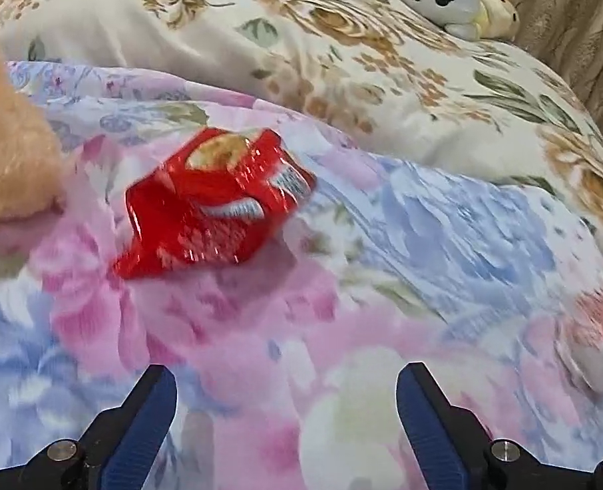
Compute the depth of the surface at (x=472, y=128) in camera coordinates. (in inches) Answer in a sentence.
The surface at (x=472, y=128) is at a depth of 14.5 inches.
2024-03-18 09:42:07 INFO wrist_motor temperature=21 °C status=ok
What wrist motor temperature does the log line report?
21 °C
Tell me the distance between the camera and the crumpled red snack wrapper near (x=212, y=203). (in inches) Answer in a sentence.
The estimated depth of the crumpled red snack wrapper near (x=212, y=203) from the camera is 5.5 inches.
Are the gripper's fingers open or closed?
Open
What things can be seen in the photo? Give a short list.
Red wrapper, floral bedding, part of a plush toy, gripper fingers
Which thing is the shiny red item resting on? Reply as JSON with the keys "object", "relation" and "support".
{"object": "red wrapper", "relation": "on", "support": "pink and blue floral fabric"}
